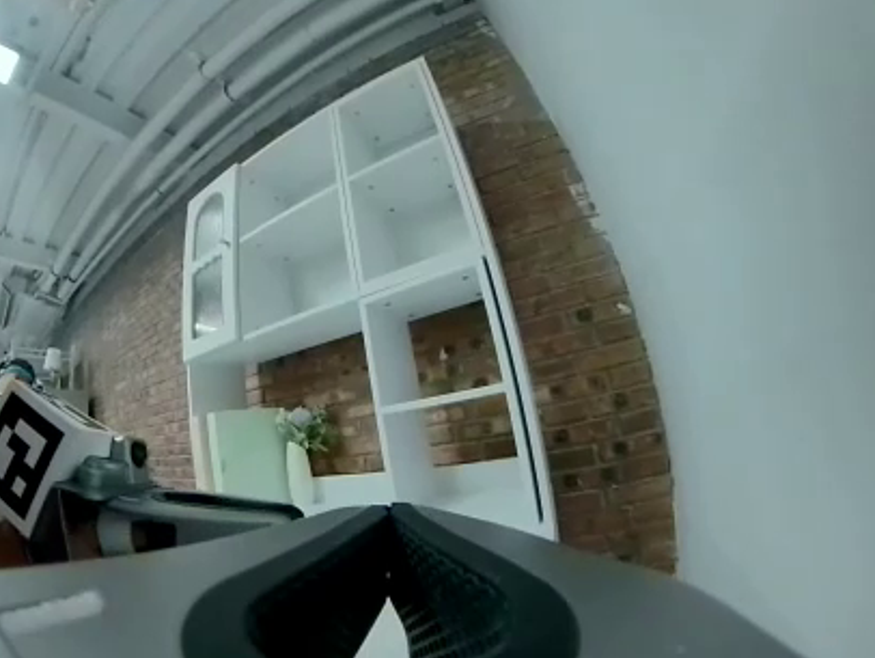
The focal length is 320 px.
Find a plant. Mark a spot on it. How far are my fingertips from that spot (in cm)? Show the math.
Where the fingertips would meet: at (375, 506), depth ≈ 10.7 cm
Plant: at (304, 428), depth ≈ 97.2 cm
Forward = object depth - fingertip depth = 97.2 - 10.7 = 86.5 cm
Right of the fingertips ≈ -27.2 cm
Down from the fingertips ≈ 18.0 cm
Distance = √(forward² + right² + down²) = √(86.5² + (-27.2)² + 18.0²) = 92.4 cm
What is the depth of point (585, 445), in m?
0.751
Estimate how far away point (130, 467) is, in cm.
17.0
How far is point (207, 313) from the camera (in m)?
0.953
